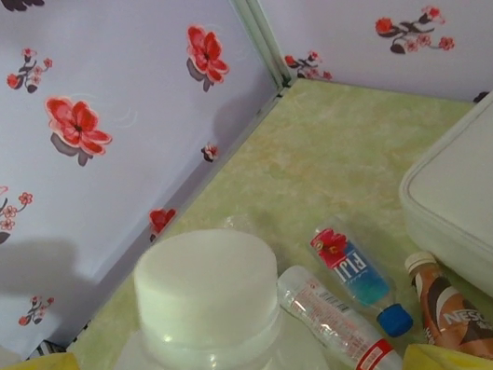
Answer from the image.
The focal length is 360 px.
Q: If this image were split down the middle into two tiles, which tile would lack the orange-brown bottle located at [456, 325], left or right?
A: left
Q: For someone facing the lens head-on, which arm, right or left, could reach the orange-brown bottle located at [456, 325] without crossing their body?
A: left
